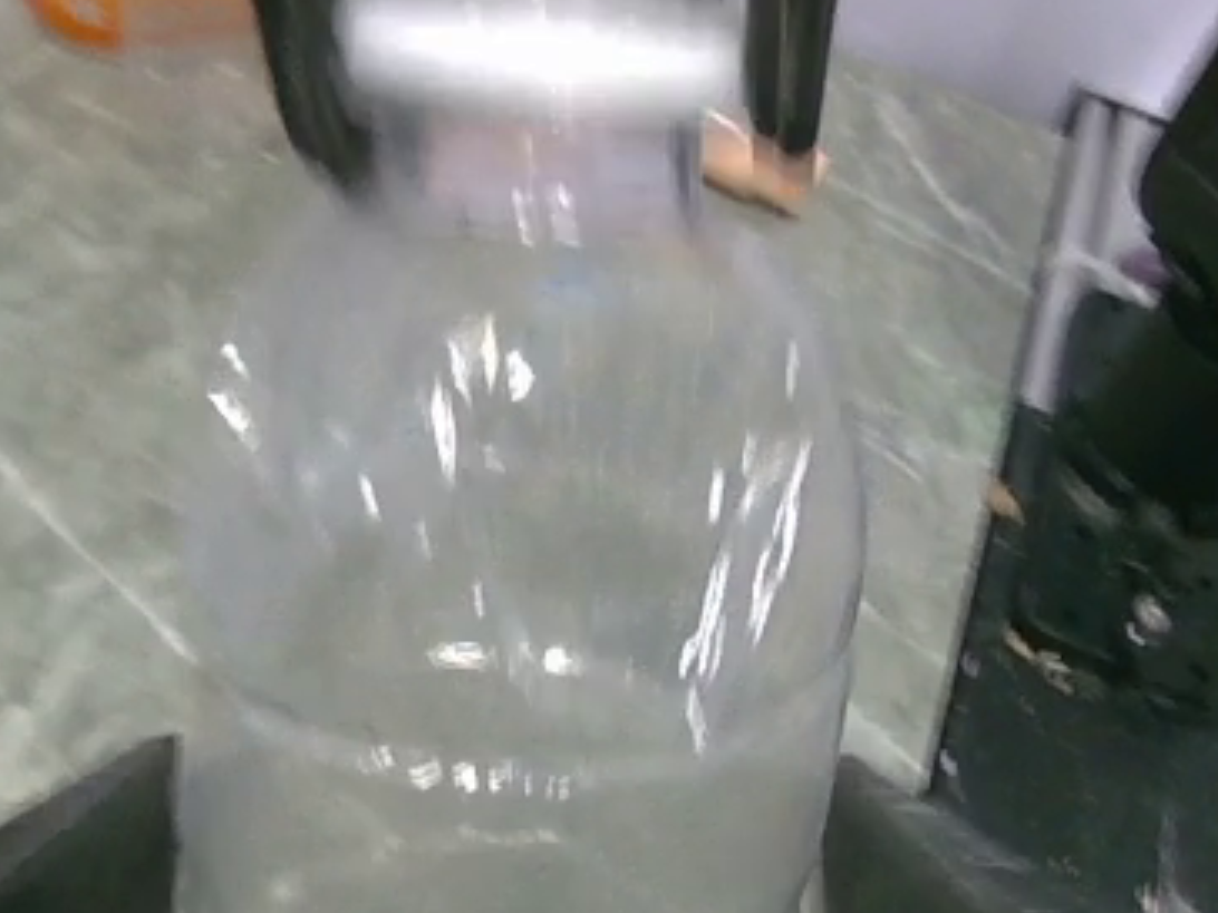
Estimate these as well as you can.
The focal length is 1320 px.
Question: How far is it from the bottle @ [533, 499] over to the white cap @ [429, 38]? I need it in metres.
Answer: 0.035 meters

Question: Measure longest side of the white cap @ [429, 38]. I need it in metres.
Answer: 0.030 meters

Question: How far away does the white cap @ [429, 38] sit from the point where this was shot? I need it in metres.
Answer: 0.096 meters

